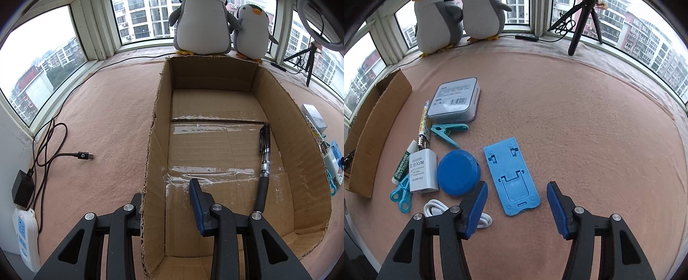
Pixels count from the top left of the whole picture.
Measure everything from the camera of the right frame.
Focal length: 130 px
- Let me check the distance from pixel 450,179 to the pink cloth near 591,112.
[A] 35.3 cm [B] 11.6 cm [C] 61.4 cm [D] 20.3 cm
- D
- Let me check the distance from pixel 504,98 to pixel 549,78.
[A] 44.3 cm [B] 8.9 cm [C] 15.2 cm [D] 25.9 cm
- B
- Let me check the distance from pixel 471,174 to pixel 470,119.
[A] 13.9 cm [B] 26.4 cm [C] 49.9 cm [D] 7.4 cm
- D
